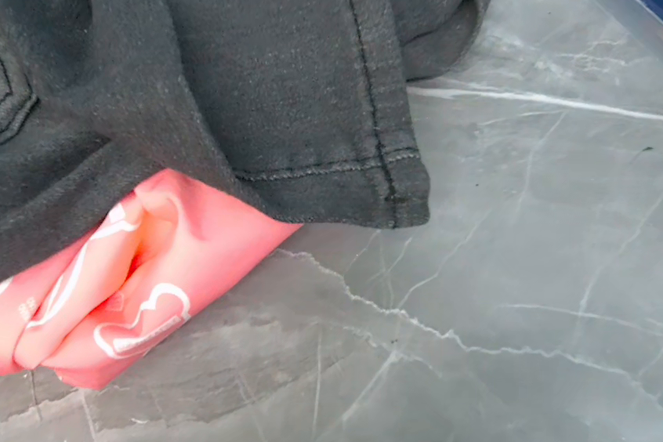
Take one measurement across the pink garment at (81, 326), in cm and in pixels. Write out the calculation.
Physical size ~ 4.1 cm
Opposite edges: (50, 258), (107, 384)
Size in pixels = sqrt((107 - 50)**2 + (384 - 258)**2) = 138 px
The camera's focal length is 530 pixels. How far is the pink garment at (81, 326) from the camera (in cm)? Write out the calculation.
Depth = focal length * physical size / size in pixels = 530 * 4.1 / 138 = 15.7 cm
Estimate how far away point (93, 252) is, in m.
0.164
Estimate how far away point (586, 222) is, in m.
0.202
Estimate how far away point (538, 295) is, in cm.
19.0
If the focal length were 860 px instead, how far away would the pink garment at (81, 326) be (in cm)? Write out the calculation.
Depth = focal length * physical size / size in pixels = 860 * 4.1 / 138 = 25.6 cm
